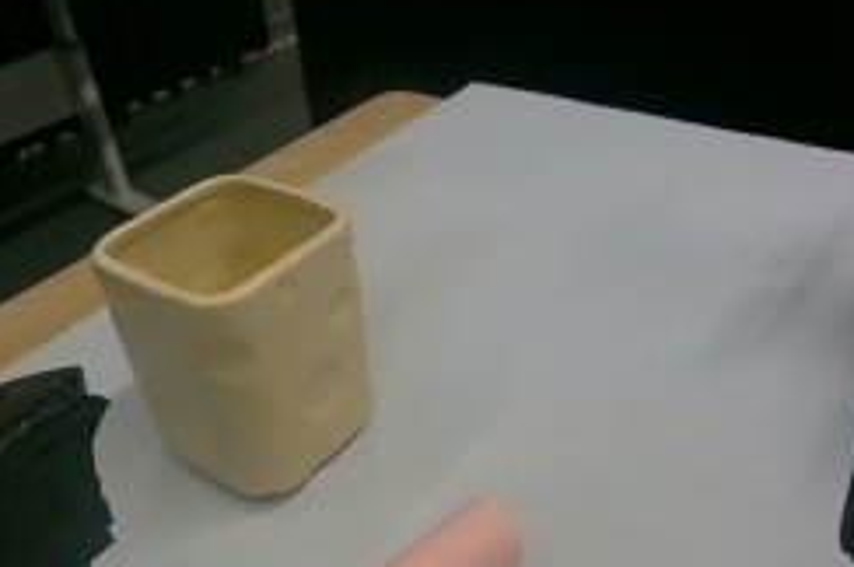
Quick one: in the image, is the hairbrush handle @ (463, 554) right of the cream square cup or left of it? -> Right
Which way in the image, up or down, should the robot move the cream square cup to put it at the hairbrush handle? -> Down
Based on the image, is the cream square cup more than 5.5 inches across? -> No
